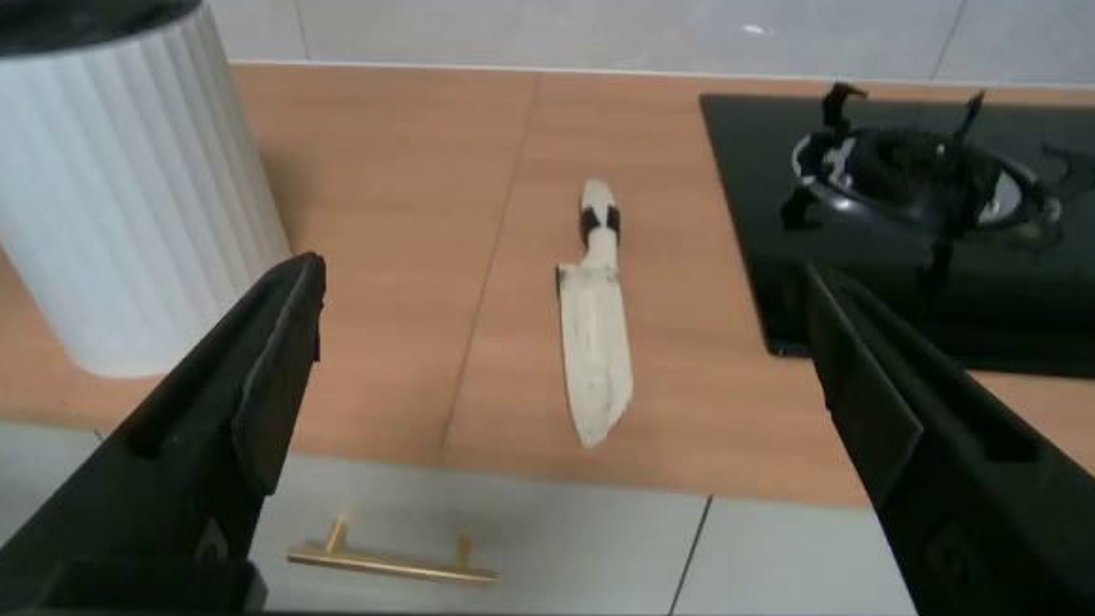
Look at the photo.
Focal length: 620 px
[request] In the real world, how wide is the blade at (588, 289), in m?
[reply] Approximately 0.042 metres.
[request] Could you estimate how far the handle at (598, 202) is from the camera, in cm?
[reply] That's 49.1 centimetres.
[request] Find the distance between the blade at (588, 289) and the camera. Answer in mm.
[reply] I'd estimate 418 millimetres.
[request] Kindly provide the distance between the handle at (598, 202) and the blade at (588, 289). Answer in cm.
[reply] My estimate is 10.2 centimetres.
